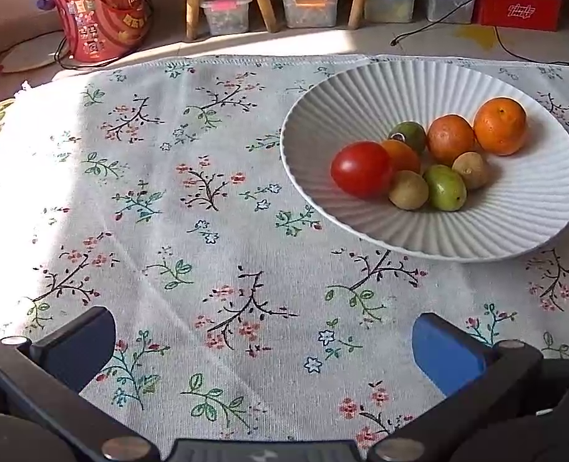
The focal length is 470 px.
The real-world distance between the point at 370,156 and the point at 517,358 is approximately 7.8 inches.
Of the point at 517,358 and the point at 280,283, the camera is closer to the point at 517,358.
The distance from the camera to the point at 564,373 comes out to 3.1 inches.
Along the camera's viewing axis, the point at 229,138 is 14.5 inches out.
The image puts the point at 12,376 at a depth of 2.9 inches.
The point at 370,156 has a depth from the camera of 10.7 inches.
